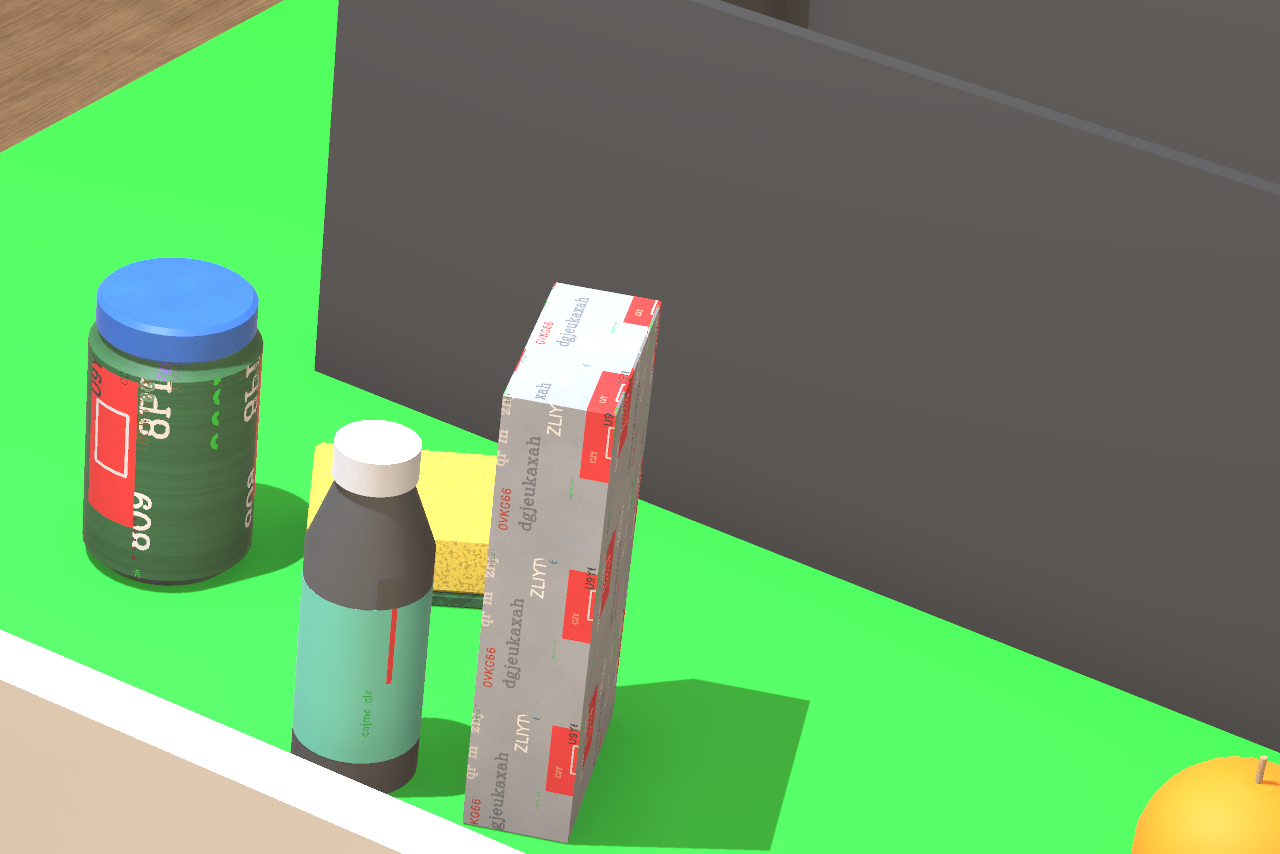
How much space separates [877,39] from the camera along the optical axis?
182.9 cm

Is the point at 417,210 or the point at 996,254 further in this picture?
the point at 417,210

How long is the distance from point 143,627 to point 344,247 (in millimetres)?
219

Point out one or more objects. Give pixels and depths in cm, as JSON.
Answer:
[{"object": "box", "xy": [559, 559], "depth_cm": 124.3}, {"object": "jar", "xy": [172, 421], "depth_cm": 137.4}]

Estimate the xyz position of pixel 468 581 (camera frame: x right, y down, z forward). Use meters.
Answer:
(-0.066, 0.059, 1.418)

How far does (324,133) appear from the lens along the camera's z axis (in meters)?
1.772

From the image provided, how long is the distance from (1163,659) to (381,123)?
38.2cm

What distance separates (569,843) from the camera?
1.300 meters

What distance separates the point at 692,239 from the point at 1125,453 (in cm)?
19.2

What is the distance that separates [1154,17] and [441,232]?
1.370 feet

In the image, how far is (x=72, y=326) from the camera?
1584 millimetres

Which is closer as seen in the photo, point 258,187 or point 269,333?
point 269,333

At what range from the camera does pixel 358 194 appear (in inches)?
59.92

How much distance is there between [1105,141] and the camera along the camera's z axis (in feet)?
4.368

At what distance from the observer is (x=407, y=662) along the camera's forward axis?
1.290m

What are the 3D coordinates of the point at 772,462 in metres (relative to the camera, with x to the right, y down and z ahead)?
(0.052, 0.014, 1.465)

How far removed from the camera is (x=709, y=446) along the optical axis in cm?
147.9
